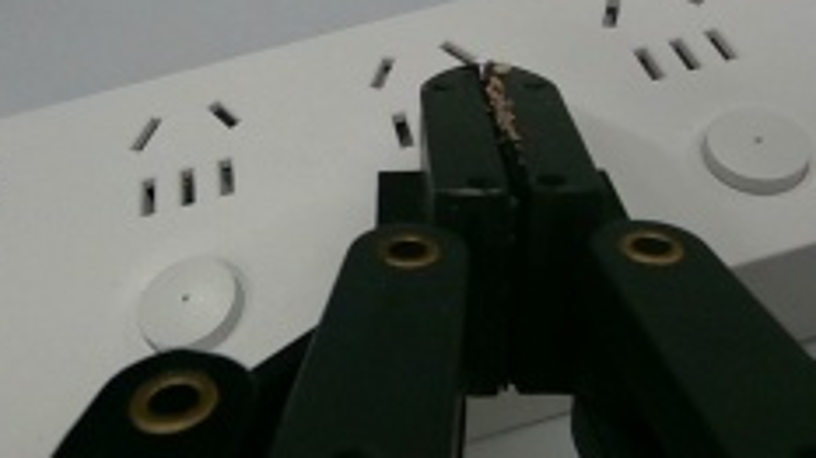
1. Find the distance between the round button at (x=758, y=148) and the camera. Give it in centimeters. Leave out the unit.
10.8
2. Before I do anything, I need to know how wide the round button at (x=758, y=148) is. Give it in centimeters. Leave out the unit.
1.4
